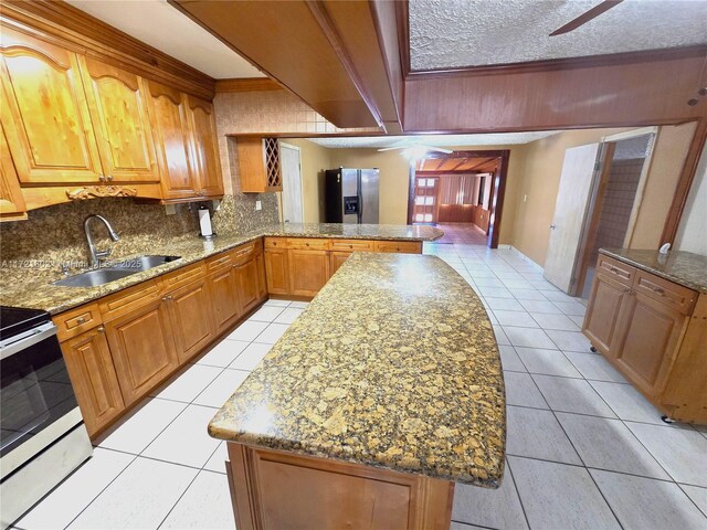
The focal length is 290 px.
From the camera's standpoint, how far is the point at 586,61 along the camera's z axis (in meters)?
1.94

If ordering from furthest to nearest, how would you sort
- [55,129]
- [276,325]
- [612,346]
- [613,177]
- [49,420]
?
[613,177]
[276,325]
[612,346]
[55,129]
[49,420]

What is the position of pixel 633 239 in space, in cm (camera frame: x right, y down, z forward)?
(258, -24, 267)

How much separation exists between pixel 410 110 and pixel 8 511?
10.5ft

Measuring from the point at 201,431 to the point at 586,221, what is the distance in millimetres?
4401

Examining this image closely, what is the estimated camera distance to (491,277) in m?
4.49

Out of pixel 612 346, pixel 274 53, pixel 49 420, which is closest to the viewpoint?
pixel 274 53

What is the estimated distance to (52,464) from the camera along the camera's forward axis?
4.66 ft

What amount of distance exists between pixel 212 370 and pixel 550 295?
4000mm

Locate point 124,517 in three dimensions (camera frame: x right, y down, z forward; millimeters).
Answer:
(-1053, 1159, 1330)

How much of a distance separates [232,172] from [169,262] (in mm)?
1347

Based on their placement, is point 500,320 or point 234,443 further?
point 500,320

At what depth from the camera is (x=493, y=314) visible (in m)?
3.25

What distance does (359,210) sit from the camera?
599cm

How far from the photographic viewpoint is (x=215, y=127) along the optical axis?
294cm

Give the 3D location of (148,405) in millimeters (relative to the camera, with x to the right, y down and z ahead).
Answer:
(-1389, 955, 1964)

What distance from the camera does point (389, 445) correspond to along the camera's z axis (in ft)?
2.19

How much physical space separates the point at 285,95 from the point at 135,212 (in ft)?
5.55

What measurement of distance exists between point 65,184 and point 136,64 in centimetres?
102

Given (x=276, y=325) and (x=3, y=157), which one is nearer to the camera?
(x=3, y=157)

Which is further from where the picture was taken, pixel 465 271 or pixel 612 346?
pixel 465 271

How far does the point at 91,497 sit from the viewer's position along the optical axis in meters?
1.41

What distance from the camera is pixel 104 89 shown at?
187 centimetres
